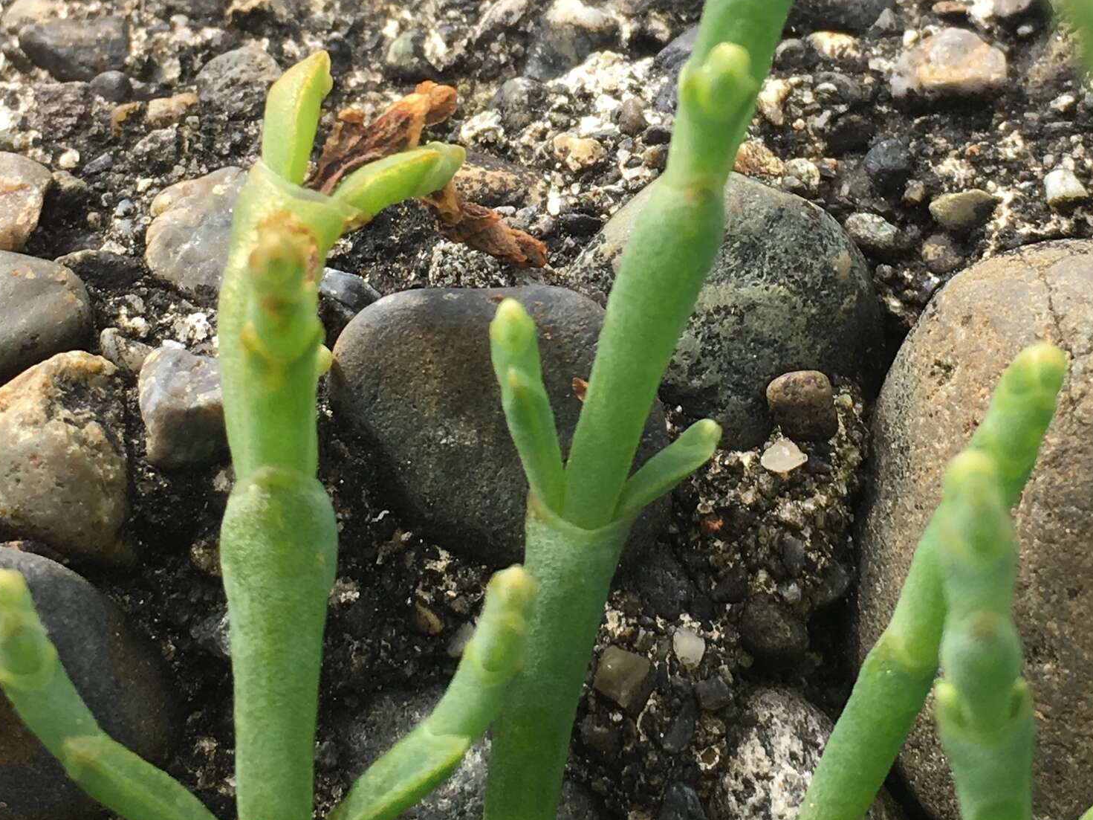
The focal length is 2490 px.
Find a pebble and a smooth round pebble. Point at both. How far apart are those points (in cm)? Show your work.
Pebble: at (458, 404), depth ≈ 13.7 cm
Smooth round pebble: at (761, 305), depth ≈ 14.5 cm
Difference in the image plane ≈ 1.8 cm
Depth difference = 14.5 − 13.7 = 0.8 cm
Distance = √(difference in the image plane² + depth difference²) = √(1.8² + 0.8²) = 2.0 cm
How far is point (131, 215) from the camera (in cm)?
15.2
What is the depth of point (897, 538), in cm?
13.7
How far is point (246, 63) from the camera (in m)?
0.163
